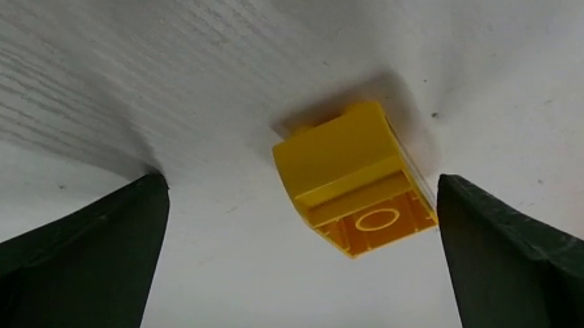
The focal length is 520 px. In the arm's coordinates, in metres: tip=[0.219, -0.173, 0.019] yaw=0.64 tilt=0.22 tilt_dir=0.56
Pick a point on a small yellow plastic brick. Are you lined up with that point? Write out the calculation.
Small yellow plastic brick: at (353, 181)
Where the gripper would land: (298, 185)
Gap right in the picture ≈ 0.013 m
Gap up in the picture ≈ 0.013 m
Picture right, in the arm's axes = (cos(yaw), sin(yaw)) = (cos(0.64), sin(0.64)) = (0.802, 0.597)
Picture up, in the arm's axes = (-sin(yaw), cos(yaw)) = (-0.597, 0.802)
Move = gap right × picture right + gap up × picture up = 0.013 × (0.802, 0.597) + 0.013 × (-0.597, 0.802) = (0.003, 0.018) m
New position = tip + move = (0.219, -0.173) + (0.003, 0.018) = (0.222, -0.155) m
Distance to move = √(0.003² + 0.018²) = 0.018 m
Lined up (within 0.02 m)? 0.018 < 0.02, so yes
